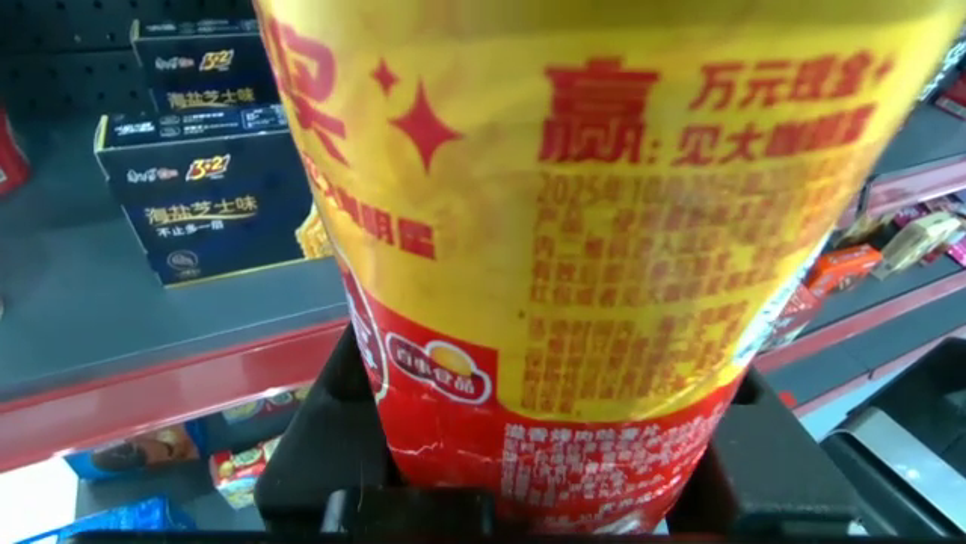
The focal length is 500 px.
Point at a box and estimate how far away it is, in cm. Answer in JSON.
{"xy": [203, 166], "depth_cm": 27.2}
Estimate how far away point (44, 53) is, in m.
0.40
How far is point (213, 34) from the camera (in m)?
0.35
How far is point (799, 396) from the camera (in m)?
1.18
